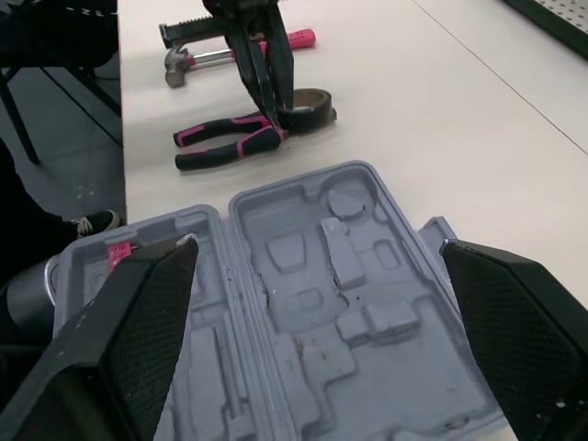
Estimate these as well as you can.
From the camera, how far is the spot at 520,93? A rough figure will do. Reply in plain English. From the viewpoint of this photo, the spot at 520,93 is 36 cm away.
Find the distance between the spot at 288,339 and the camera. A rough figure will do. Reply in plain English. From where the picture was taken, the spot at 288,339 is about 21 cm away.
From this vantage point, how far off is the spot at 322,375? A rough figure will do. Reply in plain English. From where the picture was taken, the spot at 322,375 is about 21 cm away.
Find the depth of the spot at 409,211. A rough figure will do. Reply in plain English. The range from the camera to the spot at 409,211 is 29 cm.
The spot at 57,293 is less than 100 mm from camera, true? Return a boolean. False
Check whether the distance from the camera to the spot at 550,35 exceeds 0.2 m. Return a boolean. True
